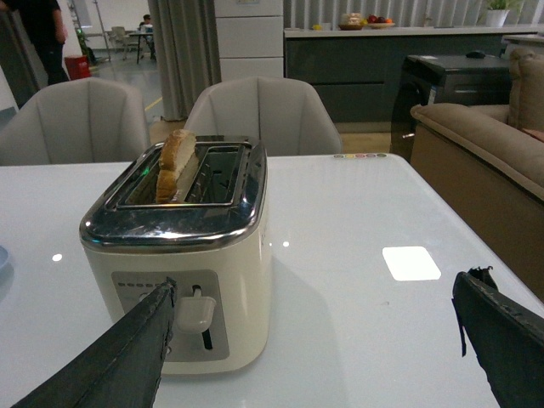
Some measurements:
Sideways move to line up with the toaster, please. I need it in cm. Roughly is fine.

Left 6 cm.

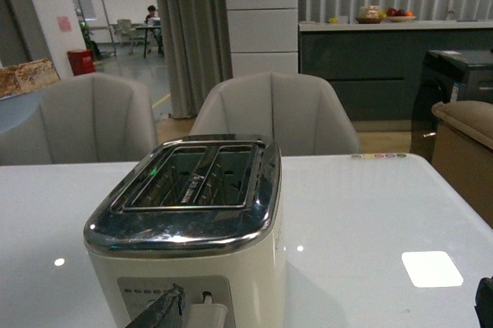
Sideways move to line up with the toaster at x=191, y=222, please. I need it in cm. Roughly is fine.

Left 8 cm.

